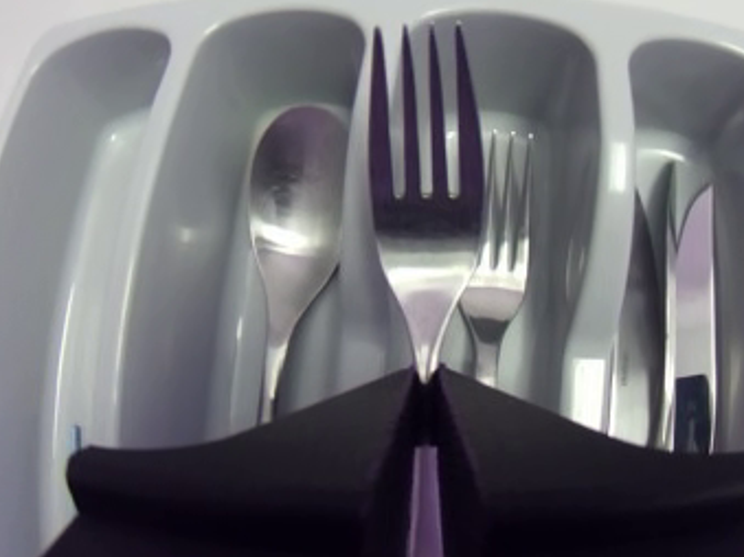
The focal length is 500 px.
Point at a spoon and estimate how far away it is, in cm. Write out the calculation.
Position in the image: (288, 187)
Edge pixels: (282, 368), (302, 103)
Apparent size = sqrt((302 - 282)^2 + (368 - 103)^2) = 266 px
Physical size: about 9.0 cm
Distance = focal length * physical size / apparent size = 500 * 9.0 / 266 = 16.9 cm
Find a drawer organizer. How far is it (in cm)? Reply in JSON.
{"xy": [36, 187], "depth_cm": 15.2}
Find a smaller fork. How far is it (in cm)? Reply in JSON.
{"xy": [499, 229], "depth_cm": 16.3}
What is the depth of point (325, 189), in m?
0.161
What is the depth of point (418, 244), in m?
0.111
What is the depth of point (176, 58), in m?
0.133
